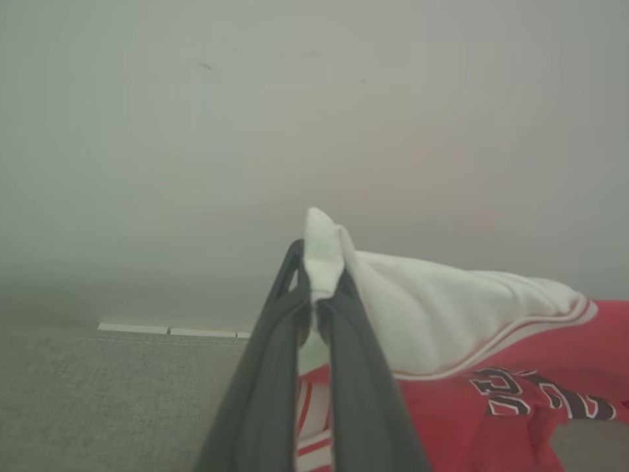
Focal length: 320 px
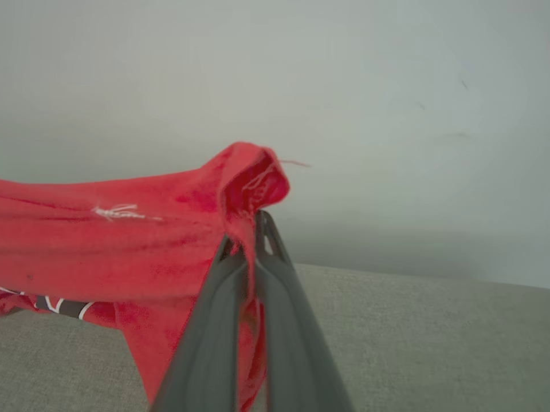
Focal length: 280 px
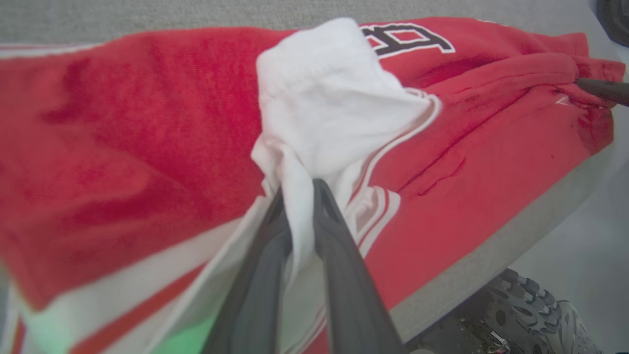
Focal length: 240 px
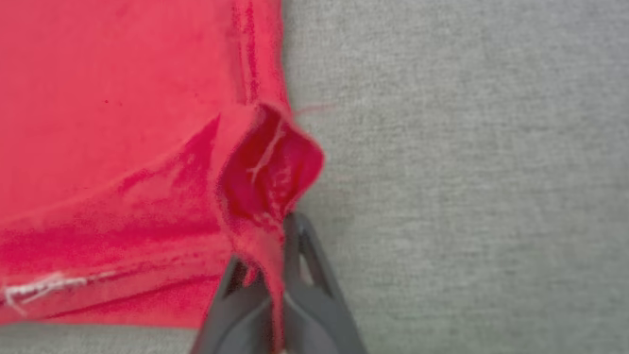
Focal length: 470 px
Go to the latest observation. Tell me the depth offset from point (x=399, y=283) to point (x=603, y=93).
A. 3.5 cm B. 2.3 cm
B. 2.3 cm
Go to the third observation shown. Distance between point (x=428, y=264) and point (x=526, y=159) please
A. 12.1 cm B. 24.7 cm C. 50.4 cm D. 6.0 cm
A. 12.1 cm
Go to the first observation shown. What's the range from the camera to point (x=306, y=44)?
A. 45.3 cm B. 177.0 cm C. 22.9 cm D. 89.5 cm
C. 22.9 cm
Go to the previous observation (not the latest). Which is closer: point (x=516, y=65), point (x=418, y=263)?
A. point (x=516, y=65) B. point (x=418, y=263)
B. point (x=418, y=263)
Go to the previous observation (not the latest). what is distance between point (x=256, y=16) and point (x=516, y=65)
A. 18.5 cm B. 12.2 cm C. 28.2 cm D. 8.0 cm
A. 18.5 cm
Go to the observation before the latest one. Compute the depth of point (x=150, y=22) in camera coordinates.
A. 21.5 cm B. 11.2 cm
B. 11.2 cm
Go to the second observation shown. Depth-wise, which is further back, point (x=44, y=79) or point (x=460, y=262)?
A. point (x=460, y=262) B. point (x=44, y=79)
A. point (x=460, y=262)
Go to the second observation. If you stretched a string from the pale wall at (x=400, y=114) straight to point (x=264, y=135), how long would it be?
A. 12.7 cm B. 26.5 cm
A. 12.7 cm
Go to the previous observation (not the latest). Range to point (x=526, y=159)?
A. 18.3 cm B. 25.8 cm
A. 18.3 cm
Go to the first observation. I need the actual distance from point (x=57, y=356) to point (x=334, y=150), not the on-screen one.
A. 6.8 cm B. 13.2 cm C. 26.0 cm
C. 26.0 cm
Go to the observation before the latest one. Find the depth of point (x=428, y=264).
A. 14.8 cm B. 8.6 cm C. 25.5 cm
A. 14.8 cm
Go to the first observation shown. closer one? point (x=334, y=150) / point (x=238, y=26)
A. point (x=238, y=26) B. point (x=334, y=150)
A. point (x=238, y=26)
